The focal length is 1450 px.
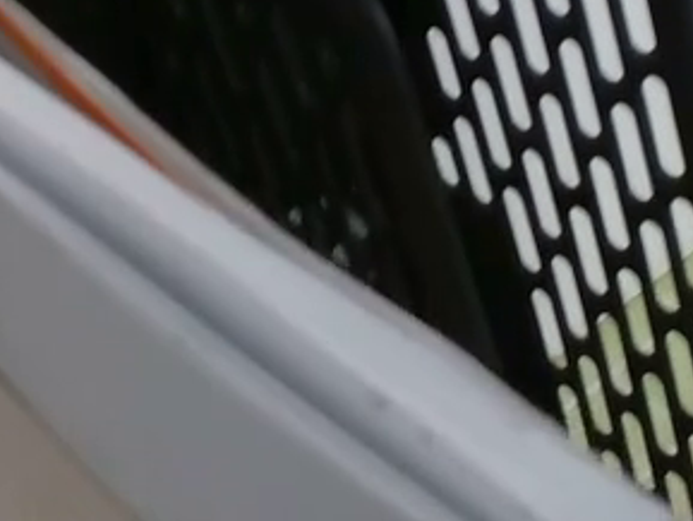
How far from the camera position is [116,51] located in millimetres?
373

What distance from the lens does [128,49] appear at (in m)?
0.374

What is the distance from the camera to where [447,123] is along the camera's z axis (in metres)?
0.436

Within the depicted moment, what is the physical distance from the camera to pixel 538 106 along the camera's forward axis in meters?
0.404

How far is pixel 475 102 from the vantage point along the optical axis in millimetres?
424

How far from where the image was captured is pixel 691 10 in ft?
1.079

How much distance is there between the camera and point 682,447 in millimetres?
439

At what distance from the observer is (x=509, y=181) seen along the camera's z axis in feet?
1.417

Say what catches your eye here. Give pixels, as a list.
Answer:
- black book holder (528, 46)
